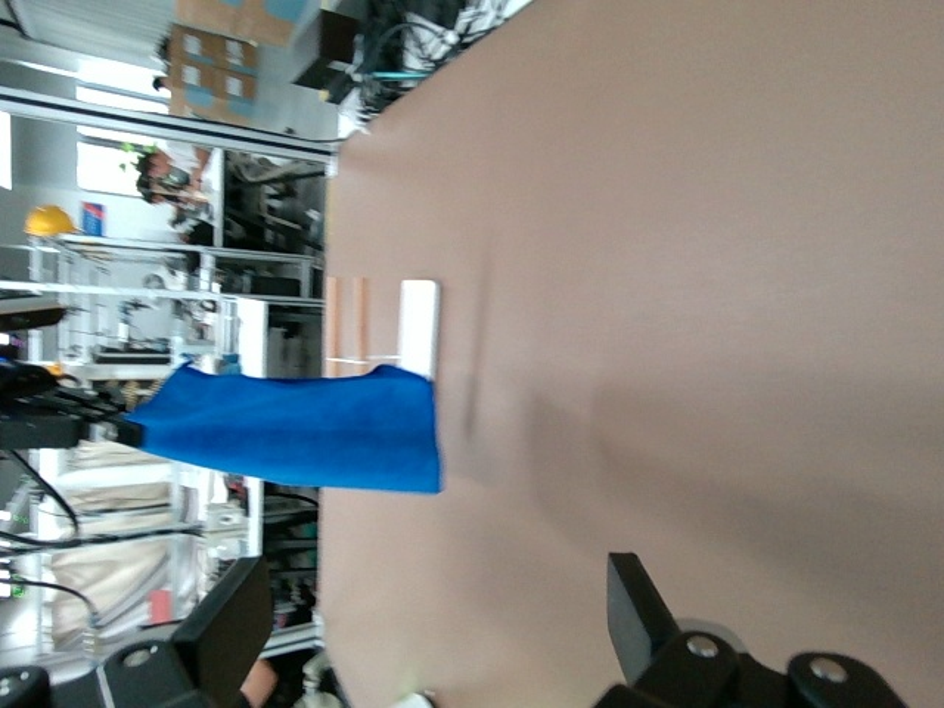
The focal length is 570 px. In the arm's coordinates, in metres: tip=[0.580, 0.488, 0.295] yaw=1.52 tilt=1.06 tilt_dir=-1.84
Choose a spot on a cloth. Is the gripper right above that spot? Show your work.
Cloth: at (359, 431)
Spot straight below the gripper: (920, 478)
Error right in the picture ≈ -0.410 m
Error up in the picture ≈ 0.017 m
Picture right, in the arm's axes = (cos(yaw), sin(yaw)) = (cos(1.52), sin(1.52)) = (0.051, 0.999)
Picture up, in the arm's axes = (-sin(yaw), cos(yaw)) = (-0.999, 0.051)
Move = error right × picture right + error up × picture up = -0.410 × (0.051, 0.999) + 0.017 × (-0.999, 0.051) = (-0.038, -0.409) m
New position = tip + move = (0.580, 0.488) + (-0.038, -0.409) = (0.542, 0.079) m
Length of the move = √((-0.038)² + (-0.409)²) = 0.411 m
Lined up (within 0.02 m)? 0.411 ≥ 0.02, so no
